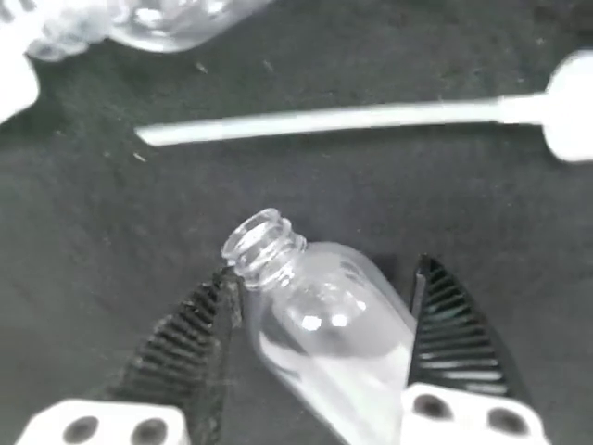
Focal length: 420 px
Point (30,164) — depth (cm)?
approximately 12.4 cm
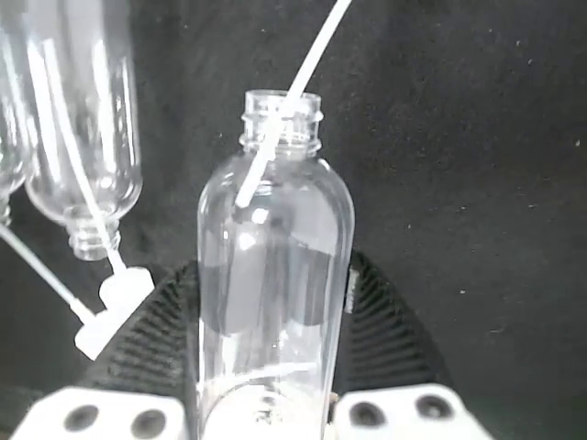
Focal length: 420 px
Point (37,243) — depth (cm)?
approximately 20.2 cm
